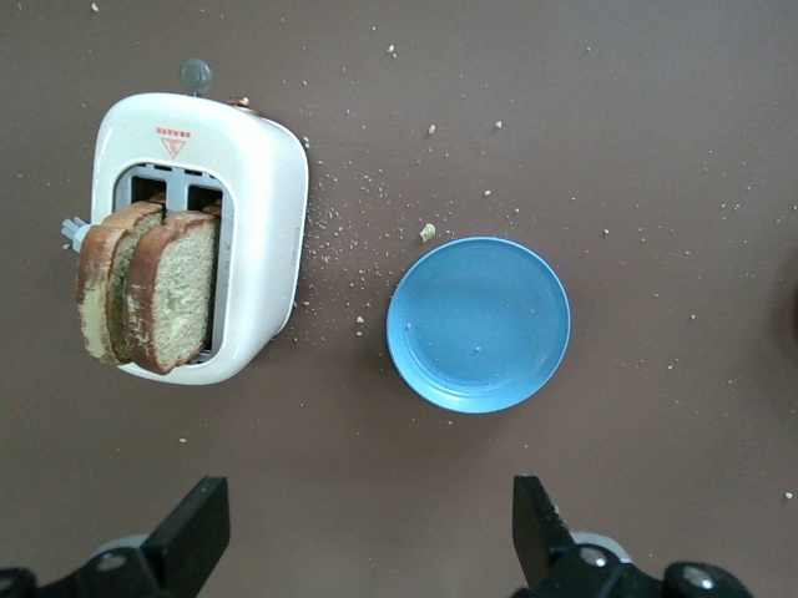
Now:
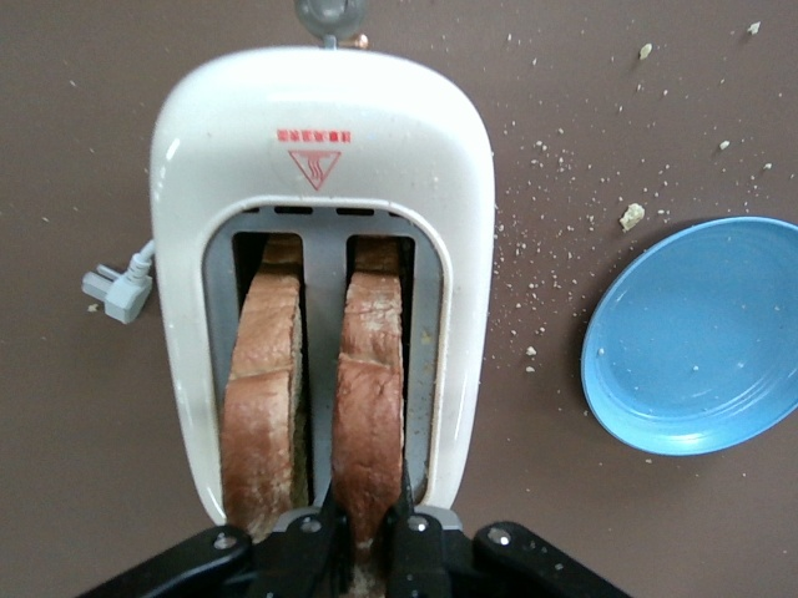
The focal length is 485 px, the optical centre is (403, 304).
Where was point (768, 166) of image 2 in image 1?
[517, 210]
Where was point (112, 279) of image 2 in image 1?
[80, 225]
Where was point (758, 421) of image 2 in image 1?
[521, 394]
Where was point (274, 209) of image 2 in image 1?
[153, 166]
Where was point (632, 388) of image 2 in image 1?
[433, 358]
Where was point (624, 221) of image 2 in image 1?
[422, 234]
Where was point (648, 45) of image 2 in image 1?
[433, 126]
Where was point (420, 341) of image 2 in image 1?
[224, 251]
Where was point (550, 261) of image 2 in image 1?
[373, 255]
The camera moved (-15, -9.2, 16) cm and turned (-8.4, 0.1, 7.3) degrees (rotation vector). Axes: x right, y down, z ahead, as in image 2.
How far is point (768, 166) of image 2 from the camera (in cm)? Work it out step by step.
Same point in image 1: (517, 210)
Lens distortion: small
Without the rotation = (517, 210) rotated by (8.4, -0.1, -7.3) degrees = (503, 119)
Parallax in x = 503 − 768 = -265 px
Pixels from centre = 503 − 403 = 100 px
Depth = (focal length × move right − pixels from centre × move ahead) ÷ parallax = (485 × (-15) − 100 × 16) ÷ (-265) = (-7275 − 1600) ÷ (-265) = -8875 ÷ (-265) = 33.5 cm
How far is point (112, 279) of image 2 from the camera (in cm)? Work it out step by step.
Same point in image 1: (80, 225)
Lens distortion: small
Without the rotation = (80, 225) rotated by (8.4, -0.1, -7.3) degrees = (57, 194)
Parallax in y = 194 − 279 = -85 px
Pixels from centre = 194 − 304 = -110 px
Depth = (focal length × move down − pixels from centre × move ahead) ÷ parallax = (485 × (-9.2) − (-110) × 16) ÷ (-85) = (-4462 − (-1760)) ÷ (-85) = -2702 ÷ (-85) = 31.8 cm
